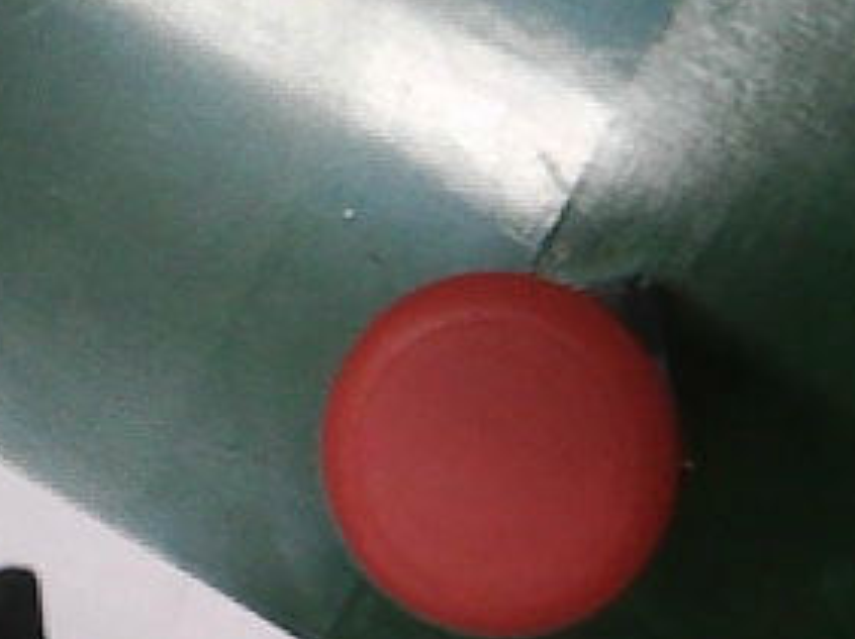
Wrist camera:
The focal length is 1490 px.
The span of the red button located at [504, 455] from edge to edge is 0.029 m.
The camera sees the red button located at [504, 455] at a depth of 0.120 m.
